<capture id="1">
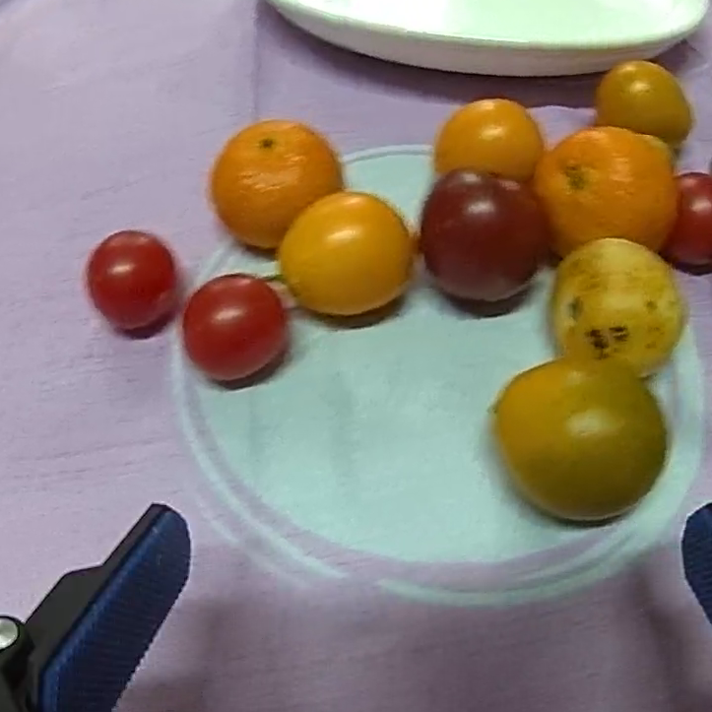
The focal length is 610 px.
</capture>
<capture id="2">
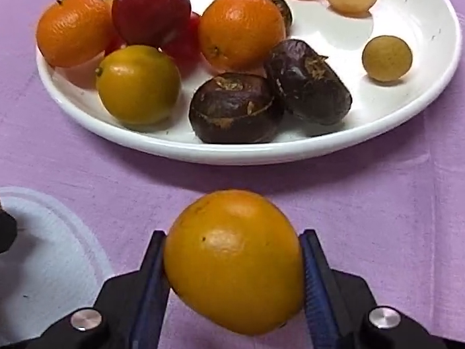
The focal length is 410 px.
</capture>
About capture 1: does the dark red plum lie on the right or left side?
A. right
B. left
A
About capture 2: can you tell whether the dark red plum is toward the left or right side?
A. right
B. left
B
